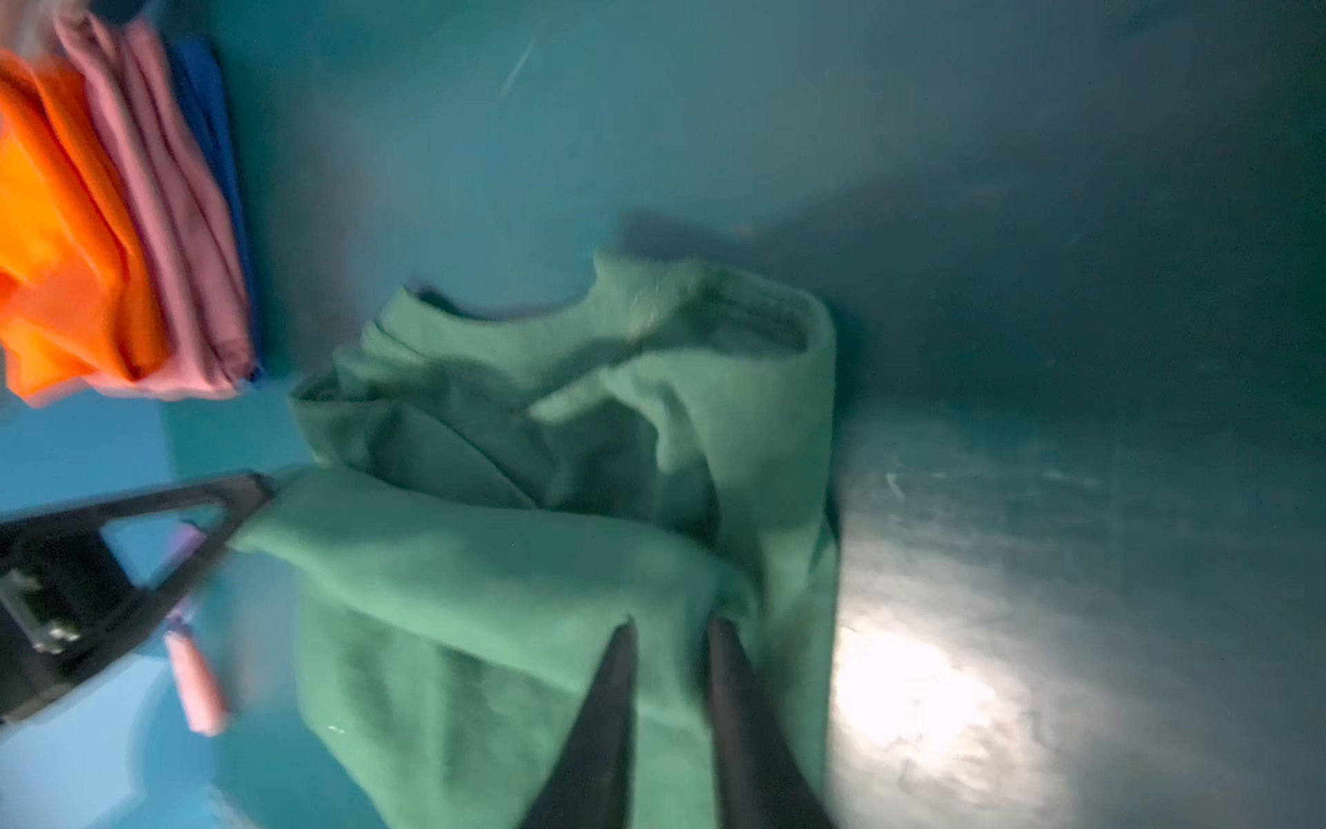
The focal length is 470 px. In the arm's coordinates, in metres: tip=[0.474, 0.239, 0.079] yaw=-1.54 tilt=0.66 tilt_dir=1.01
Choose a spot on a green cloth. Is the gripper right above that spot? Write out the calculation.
Green cloth: at (573, 470)
Going straight down, the gripper lands at: (661, 654)
Error right in the image ≈ -0.065 m
Error up in the image ≈ 0.016 m
Image right, in the arm's axes = (cos(yaw), sin(yaw)) = (cos(-1.54), sin(-1.54)) = (0.031, -1.000)
Image up, in the arm's axes = (-sin(yaw), cos(yaw)) = (1.000, 0.031)
Move = error right * image right + error up * image up = -0.065 * (0.031, -1.000) + 0.016 * (1.000, 0.031) = (0.014, 0.065) m
Target = tip + move = (0.474, 0.239) + (0.014, 0.065) = (0.488, 0.304) m
Distance to move = sqrt(0.014^2 + 0.065^2) = 0.066 m
Lined up (within 0.02 m)? 0.066 >= 0.02, so no
